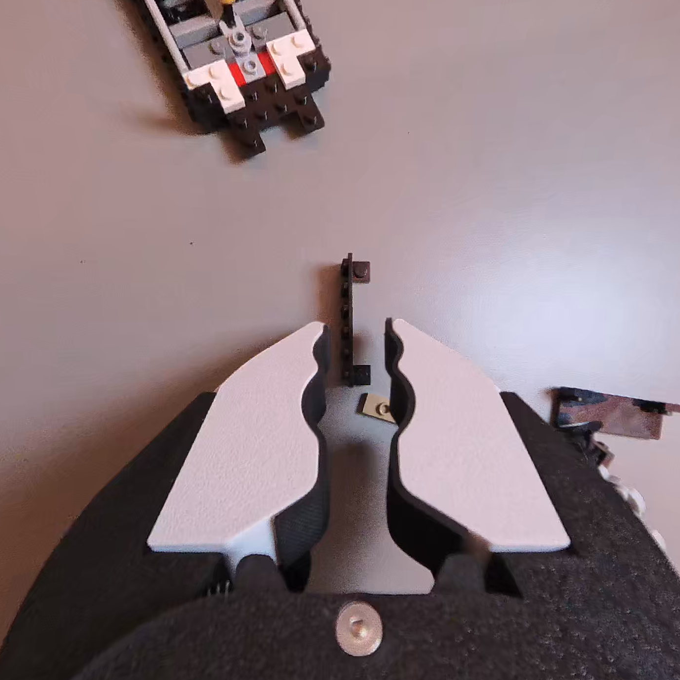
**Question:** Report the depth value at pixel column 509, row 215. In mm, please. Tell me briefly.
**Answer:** The depth is 164 millimeters.

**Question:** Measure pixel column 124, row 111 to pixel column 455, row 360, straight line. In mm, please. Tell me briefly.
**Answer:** Just about 151 millimeters.

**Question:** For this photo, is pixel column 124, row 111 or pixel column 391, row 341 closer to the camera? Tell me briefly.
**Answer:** The closer one is pixel column 391, row 341.

